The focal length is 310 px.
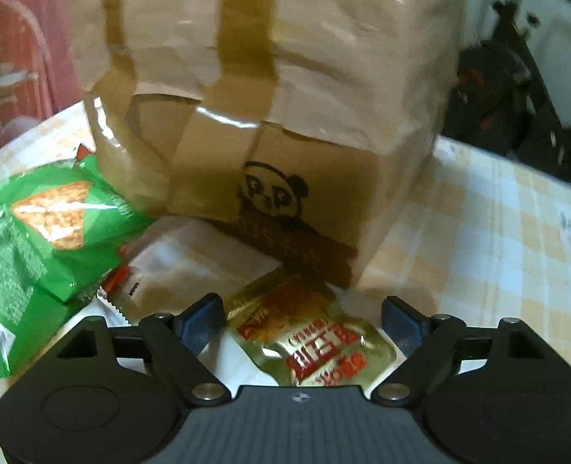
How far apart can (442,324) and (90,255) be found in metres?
0.142

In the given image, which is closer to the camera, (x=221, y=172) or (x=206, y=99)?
(x=221, y=172)

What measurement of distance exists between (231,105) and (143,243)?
125 millimetres

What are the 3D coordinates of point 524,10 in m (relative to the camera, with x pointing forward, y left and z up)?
(0.672, -0.859, 0.808)

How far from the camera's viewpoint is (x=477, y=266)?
0.177 meters

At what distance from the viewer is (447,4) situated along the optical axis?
9.5cm

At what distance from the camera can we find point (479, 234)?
198 millimetres

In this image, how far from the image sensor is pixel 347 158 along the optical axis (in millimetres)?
115

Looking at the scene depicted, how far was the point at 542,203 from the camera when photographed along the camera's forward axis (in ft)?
0.746

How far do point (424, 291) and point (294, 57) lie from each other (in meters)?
0.139

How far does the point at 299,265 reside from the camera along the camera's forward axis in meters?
0.174

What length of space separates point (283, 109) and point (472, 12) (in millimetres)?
1534

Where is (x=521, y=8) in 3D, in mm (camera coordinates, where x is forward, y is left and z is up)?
(664, -836, 804)

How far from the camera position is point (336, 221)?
0.137 metres

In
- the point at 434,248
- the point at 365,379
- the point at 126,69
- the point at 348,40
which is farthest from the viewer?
the point at 434,248

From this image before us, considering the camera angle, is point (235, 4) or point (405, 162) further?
point (405, 162)

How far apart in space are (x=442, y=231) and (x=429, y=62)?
0.427ft

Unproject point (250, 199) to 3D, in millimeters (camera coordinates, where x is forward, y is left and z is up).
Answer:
(164, 19, 17)

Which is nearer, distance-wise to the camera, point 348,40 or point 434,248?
point 348,40

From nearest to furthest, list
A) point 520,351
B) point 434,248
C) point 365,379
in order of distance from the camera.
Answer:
1. point 520,351
2. point 365,379
3. point 434,248

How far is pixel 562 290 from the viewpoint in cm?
15.4

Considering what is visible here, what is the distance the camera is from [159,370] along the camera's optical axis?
2.76 inches

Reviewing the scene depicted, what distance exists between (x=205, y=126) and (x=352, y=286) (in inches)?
4.30
